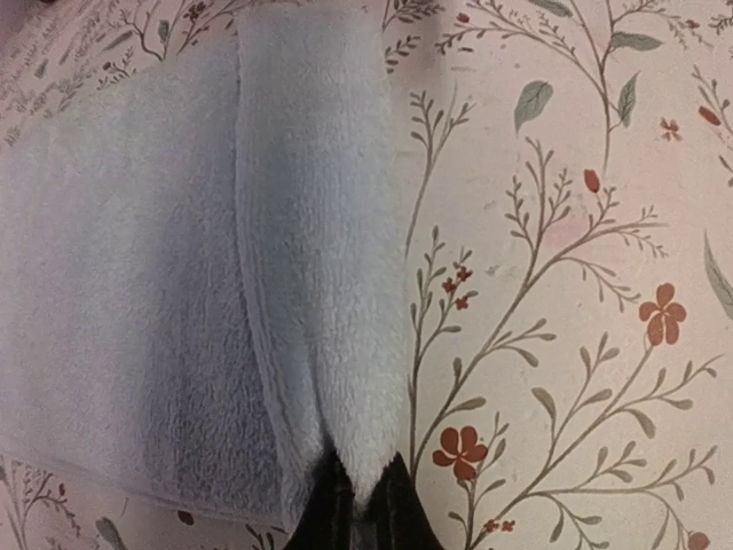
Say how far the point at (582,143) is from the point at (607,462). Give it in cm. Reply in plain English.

Roughly 10.0 centimeters.

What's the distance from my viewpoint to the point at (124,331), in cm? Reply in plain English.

12.9 centimeters.

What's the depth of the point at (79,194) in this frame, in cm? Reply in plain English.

Approximately 15.4 centimeters.

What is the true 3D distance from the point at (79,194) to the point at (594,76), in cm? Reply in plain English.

It's about 23.1 centimeters.

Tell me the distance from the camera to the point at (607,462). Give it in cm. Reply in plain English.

The camera is 8.7 centimeters from the point at (607,462).

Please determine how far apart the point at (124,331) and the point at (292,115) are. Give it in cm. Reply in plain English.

Looks like 10.2 centimeters.

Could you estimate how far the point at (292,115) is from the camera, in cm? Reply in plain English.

12.8 centimeters, roughly.

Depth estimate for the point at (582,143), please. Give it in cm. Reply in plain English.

The depth is 11.2 centimeters.

